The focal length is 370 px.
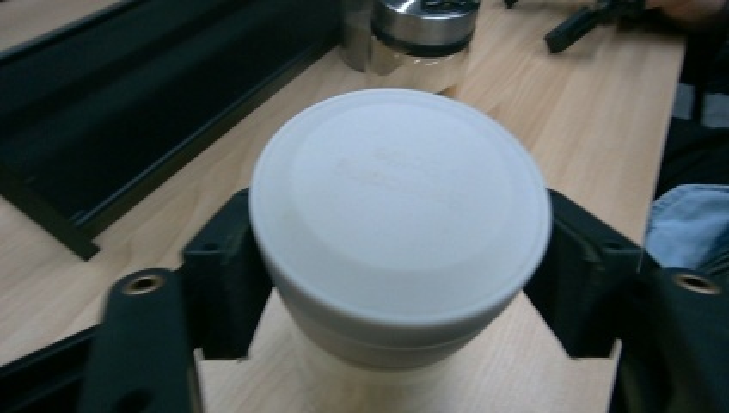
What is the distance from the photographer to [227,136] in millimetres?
281

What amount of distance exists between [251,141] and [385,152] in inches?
8.38

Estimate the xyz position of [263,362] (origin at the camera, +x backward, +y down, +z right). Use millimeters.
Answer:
(-198, 84, -53)

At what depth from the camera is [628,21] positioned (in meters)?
0.409

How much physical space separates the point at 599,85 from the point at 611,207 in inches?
5.69

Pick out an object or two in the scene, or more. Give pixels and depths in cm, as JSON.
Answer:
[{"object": "jar", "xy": [399, 224], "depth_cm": 7.8}]

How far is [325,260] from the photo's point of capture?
0.074 m

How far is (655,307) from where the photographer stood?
6.5 cm

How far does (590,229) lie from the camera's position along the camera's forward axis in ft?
0.264

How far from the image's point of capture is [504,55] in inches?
13.66

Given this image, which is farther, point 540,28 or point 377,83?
point 540,28

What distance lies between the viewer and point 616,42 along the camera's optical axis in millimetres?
377

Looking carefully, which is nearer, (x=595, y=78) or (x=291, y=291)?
(x=291, y=291)

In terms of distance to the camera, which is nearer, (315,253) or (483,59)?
(315,253)

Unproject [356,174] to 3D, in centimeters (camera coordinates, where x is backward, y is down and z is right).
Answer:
(-8.5, -0.7, -0.1)

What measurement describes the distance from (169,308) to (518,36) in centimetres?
40.6

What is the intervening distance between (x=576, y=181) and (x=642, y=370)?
0.704ft

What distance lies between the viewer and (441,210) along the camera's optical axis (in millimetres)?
81
